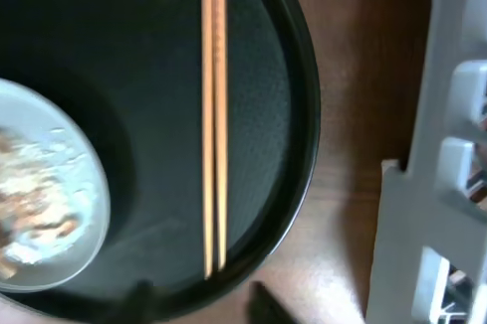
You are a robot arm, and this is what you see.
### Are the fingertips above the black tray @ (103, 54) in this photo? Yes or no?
no

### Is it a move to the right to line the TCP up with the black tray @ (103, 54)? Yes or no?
no

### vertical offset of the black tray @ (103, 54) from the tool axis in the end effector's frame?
5.6 cm up

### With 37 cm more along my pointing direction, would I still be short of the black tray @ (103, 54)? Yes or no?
no

